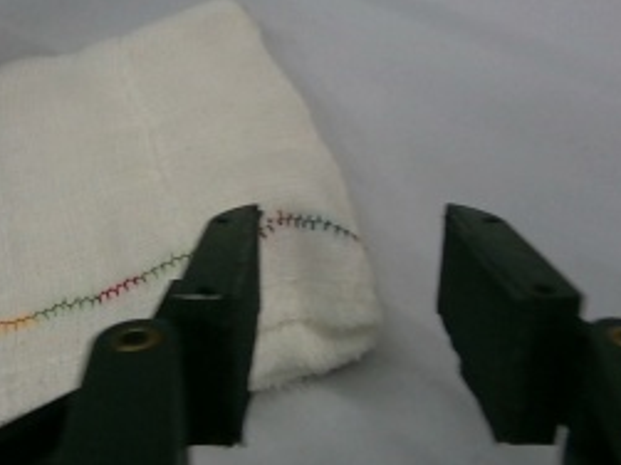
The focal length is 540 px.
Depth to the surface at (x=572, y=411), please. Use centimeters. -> 7.2 cm.
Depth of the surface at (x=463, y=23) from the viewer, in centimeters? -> Close to 19.3 cm.
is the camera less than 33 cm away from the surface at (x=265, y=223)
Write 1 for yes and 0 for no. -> 1
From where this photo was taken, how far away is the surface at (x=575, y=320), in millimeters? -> I'd say 71 mm.
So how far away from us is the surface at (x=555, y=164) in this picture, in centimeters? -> About 15.7 cm from the camera.
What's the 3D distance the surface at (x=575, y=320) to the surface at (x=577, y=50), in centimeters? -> Approximately 14.2 cm.
